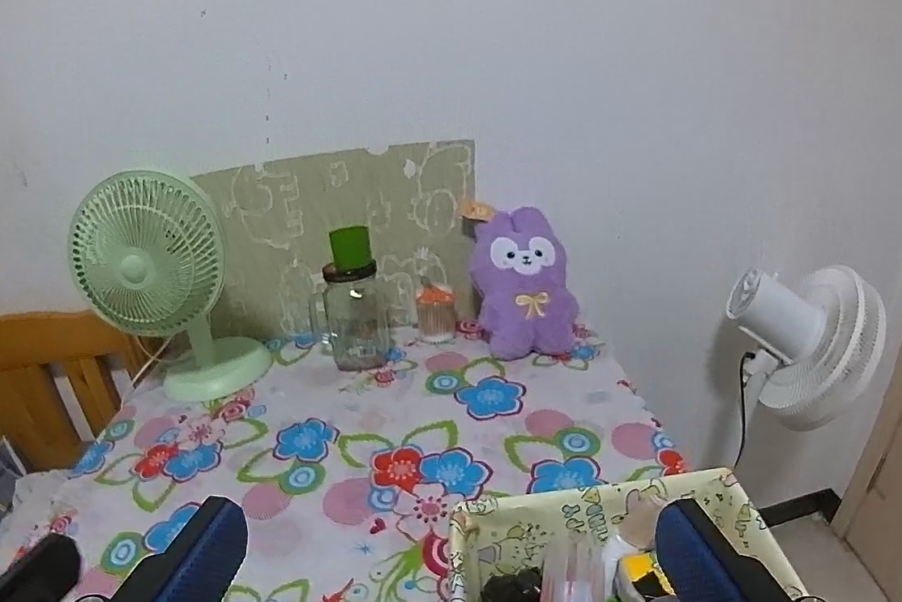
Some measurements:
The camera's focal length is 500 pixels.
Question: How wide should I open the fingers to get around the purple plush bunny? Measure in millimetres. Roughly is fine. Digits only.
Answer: 119

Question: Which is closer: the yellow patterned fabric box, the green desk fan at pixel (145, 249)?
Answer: yellow patterned fabric box

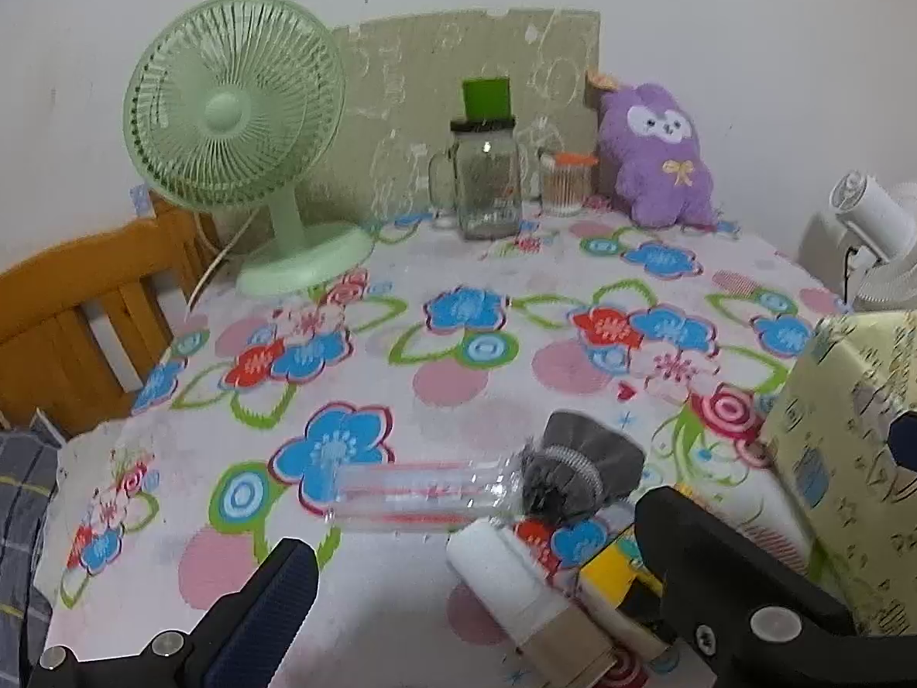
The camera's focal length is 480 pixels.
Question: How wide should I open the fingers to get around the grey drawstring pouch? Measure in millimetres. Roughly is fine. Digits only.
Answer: 53

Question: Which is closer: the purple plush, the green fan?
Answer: green fan

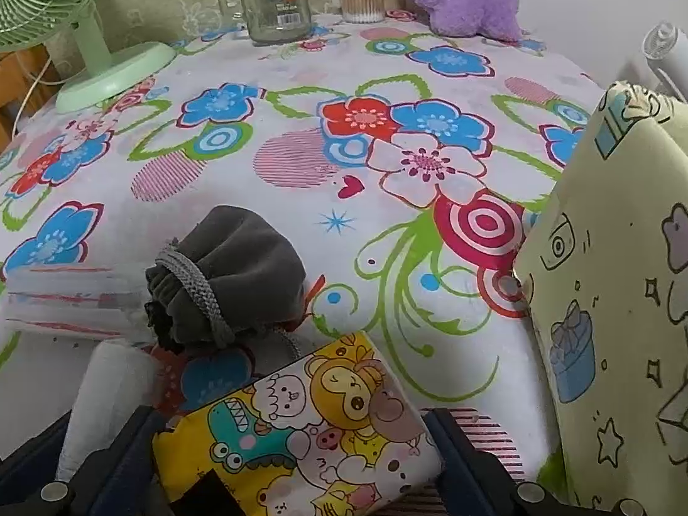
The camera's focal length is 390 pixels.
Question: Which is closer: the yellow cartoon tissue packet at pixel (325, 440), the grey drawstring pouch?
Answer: yellow cartoon tissue packet

